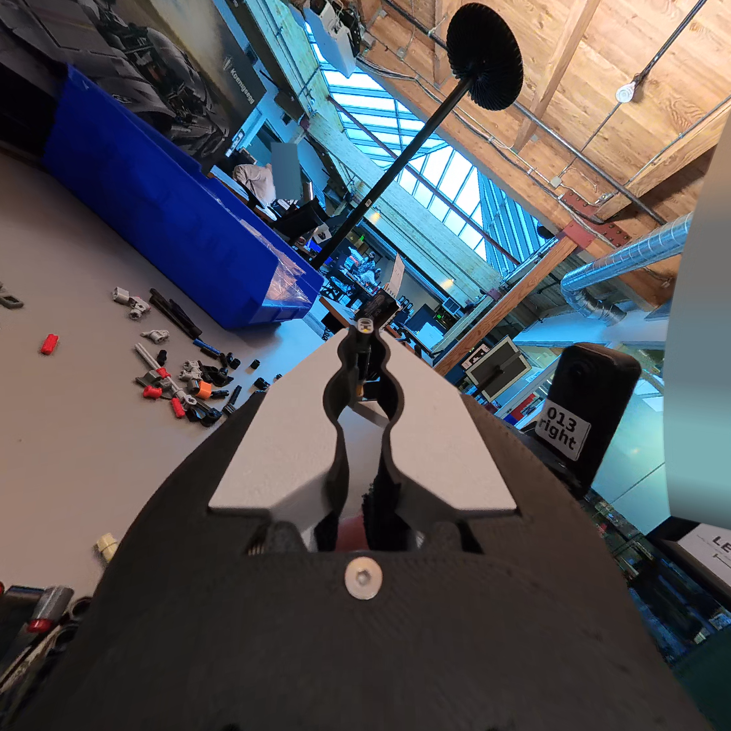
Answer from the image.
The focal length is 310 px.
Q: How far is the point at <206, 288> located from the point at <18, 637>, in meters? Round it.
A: roughly 0.31 meters
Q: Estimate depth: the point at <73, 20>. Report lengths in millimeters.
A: roughly 289 millimeters
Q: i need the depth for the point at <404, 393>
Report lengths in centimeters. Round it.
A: roughly 9 centimeters
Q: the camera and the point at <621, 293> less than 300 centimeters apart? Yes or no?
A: no
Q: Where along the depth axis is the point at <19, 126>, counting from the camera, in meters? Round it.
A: roughly 0.31 meters
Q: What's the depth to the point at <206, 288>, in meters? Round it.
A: roughly 0.34 meters
